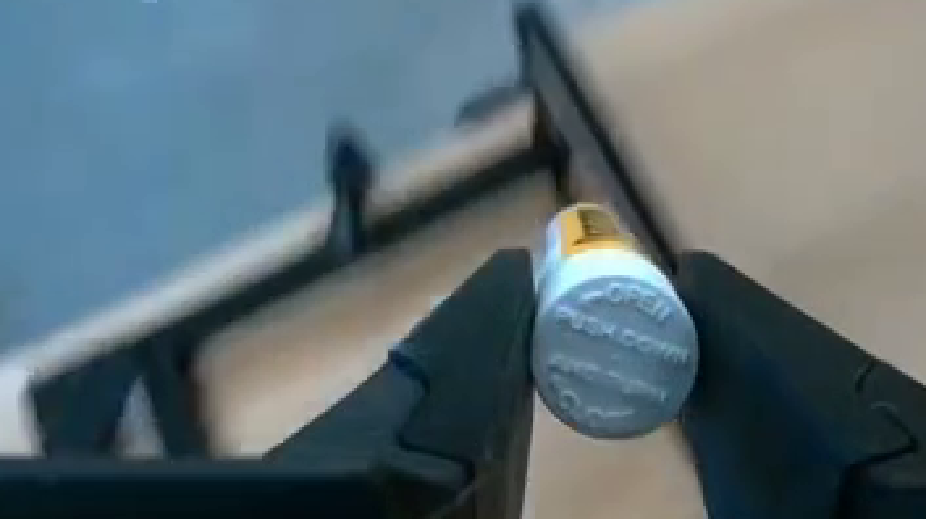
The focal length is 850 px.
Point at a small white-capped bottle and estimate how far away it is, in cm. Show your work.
Position in the image: (612, 355)
Edges: (536, 321), (691, 321)
Size in pixels = 691 - 536 = 155 px
Actual size ≈ 1.6 cm
Distance from the camera = focal length * actual size / size in pixels = 850 * 1.6 / 155 = 8.8 cm
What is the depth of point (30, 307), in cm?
134.9
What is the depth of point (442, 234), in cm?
46.9
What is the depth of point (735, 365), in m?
0.08
